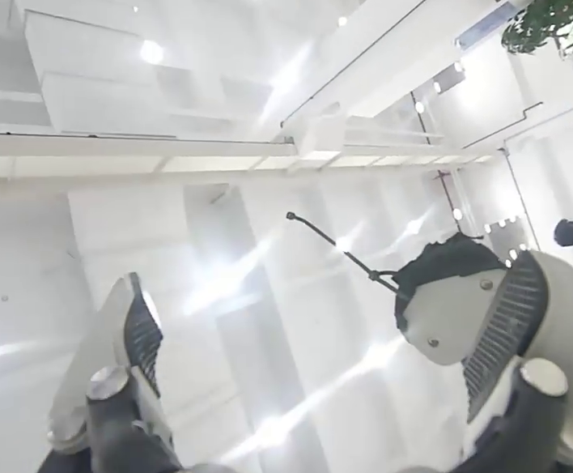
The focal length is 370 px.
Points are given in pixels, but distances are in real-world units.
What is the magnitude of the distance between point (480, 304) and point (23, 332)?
511.8 centimetres

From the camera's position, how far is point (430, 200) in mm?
7302

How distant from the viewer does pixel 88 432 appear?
7.8cm

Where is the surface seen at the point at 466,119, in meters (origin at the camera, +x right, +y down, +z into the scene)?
(3.445, -2.205, 6.626)

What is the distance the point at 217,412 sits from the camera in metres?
4.73

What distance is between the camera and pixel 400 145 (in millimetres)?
6607

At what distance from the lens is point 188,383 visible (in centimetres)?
477.1

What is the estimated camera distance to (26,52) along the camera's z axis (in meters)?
4.19

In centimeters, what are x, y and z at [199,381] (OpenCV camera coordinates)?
(-112.6, 192.9, 481.5)

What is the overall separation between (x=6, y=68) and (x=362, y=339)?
5.52 metres

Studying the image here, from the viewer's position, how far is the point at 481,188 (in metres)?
6.92

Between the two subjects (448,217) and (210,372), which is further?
(448,217)

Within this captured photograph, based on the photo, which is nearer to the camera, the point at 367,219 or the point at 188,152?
the point at 188,152

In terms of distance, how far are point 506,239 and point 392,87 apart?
12.681ft

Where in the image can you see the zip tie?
(334, 247)

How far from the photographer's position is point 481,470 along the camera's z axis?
58mm

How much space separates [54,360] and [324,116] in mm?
4768

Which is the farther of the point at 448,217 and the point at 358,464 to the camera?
the point at 448,217
